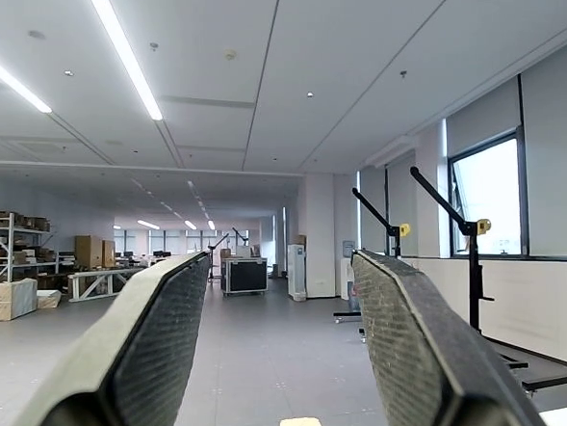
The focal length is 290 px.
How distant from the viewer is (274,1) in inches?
84.57

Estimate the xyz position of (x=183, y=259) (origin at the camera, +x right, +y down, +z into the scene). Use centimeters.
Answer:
(-2.8, 1.3, 8.2)

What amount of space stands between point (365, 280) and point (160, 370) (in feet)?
0.202

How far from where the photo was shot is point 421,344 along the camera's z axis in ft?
0.200

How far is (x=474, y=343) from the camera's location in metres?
0.060

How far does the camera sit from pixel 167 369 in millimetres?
73

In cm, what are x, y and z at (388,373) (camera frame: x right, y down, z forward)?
(2.7, 4.2, 7.3)

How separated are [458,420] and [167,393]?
0.068 metres

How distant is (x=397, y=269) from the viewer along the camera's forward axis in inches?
2.95

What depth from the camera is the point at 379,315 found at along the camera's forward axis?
0.077 m

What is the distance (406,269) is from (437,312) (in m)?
0.014

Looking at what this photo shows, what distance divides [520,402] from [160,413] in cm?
7.9

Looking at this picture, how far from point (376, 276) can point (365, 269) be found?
0.011m

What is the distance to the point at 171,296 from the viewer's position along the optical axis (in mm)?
72

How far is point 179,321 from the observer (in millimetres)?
77

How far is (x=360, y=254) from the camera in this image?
0.097 meters

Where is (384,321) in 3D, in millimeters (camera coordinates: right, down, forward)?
(26, 28, 74)

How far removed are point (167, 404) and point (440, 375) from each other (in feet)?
0.220
